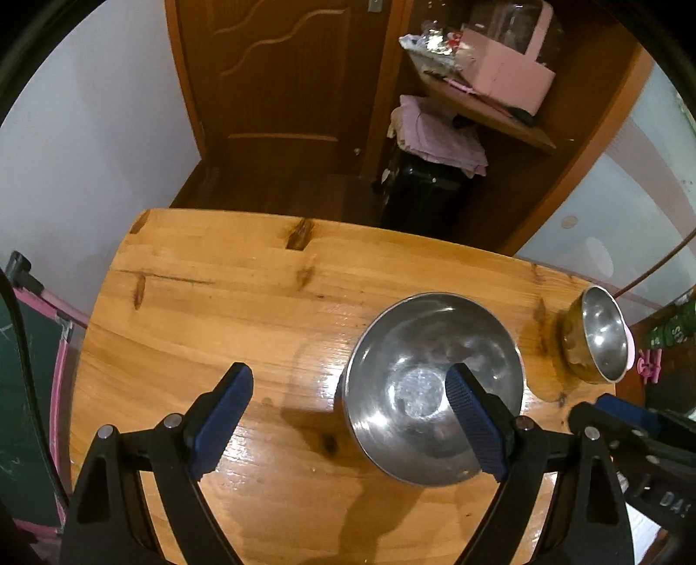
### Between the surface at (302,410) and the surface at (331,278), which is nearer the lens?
the surface at (302,410)

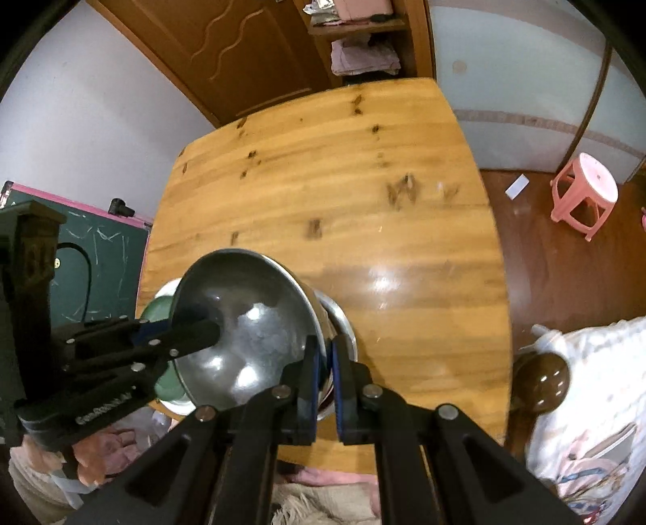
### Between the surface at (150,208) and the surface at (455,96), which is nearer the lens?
the surface at (455,96)

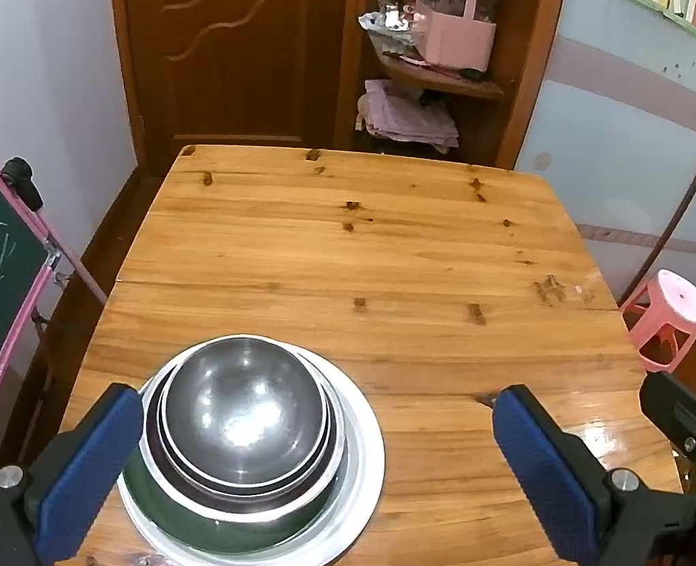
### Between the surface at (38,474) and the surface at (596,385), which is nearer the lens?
the surface at (38,474)

